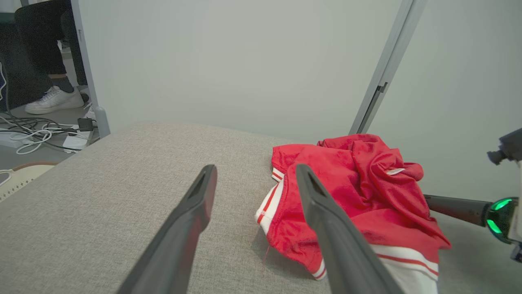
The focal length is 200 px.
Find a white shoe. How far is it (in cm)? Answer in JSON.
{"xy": [54, 99], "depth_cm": 112.1}
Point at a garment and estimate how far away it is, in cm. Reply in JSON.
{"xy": [359, 191], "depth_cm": 28.0}
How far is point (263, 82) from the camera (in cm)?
66.1
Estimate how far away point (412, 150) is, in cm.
74.9
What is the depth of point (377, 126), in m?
0.721
